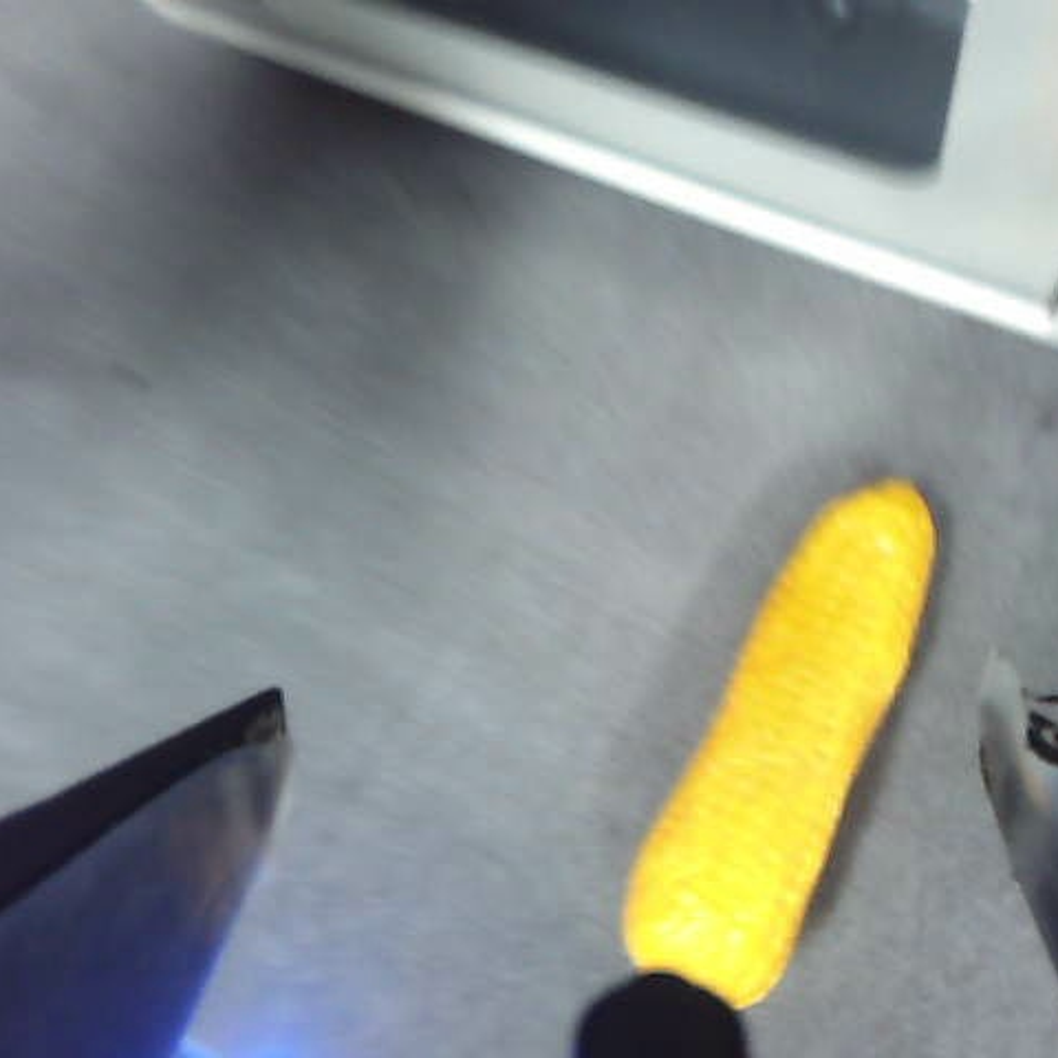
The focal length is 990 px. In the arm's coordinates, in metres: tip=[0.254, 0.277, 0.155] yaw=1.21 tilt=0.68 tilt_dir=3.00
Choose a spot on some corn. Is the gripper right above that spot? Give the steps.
Corn: pixel (732, 854)
Where the gripper would land: (715, 764)
Error right in the image ≈ 0.003 m
Error up in the image ≈ -0.020 m
Image right, in the arm's axes = (cos(yaw), sin(yaw)) = (cos(1.21), sin(1.21)) = (0.353, 0.936)
Image up, in the arm's axes = (-sin(yaw), cos(yaw)) = (-0.936, 0.353)
Move = error right * image right + error up * image up = 0.003 * (0.353, 0.936) + (-0.020) * (-0.936, 0.353) = (0.020, -0.004) m
Target = tip + move = (0.254, 0.277) + (0.020, -0.004) = (0.274, 0.273) m
Distance to move = sqrt(0.020^2 + (-0.004)^2) = 0.02040 m
Lined up (within 0.02 m)? 0.02040 >= 0.02, so no
